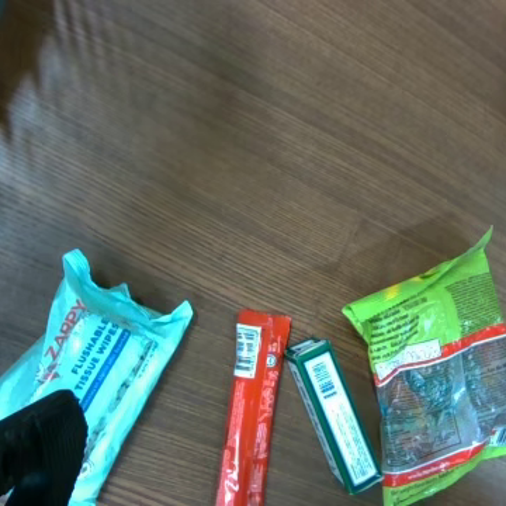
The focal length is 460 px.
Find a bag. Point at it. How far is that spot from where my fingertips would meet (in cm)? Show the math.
Where the fingertips would meet: at (308, 415), depth ≈ 9.5 cm
Bag: at (429, 323), depth ≈ 30.4 cm
Forward = object depth − fingertip depth = 30.4 − 9.5 = 20.9 cm
Right of the fingertips ≈ 7.9 cm
Down from the fingertips ≈ 1.3 cm
Straight-line distance = √(forward² + right² + down²) = √(20.9² + 7.9² + 1.3²) = 22.4 cm
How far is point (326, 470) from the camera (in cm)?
30.9
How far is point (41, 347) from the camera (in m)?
0.23
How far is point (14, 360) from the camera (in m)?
0.26
